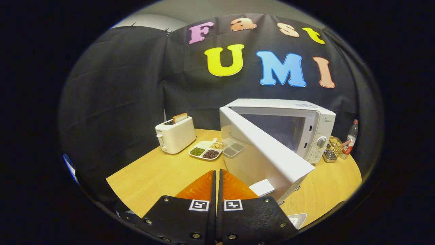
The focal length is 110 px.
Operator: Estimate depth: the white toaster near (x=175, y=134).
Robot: Approx. 497 mm
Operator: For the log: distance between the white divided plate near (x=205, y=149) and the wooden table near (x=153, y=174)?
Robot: Approx. 286 mm
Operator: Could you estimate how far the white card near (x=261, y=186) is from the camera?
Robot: Approx. 99 mm
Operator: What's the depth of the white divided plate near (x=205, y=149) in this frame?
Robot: Approx. 539 mm
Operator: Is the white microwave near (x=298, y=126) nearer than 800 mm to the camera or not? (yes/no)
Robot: Yes
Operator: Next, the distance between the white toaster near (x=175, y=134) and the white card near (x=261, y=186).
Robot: Approx. 477 mm
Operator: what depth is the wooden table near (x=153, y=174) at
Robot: Approx. 357 mm
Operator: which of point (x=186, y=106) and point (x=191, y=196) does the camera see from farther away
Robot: Point (x=186, y=106)
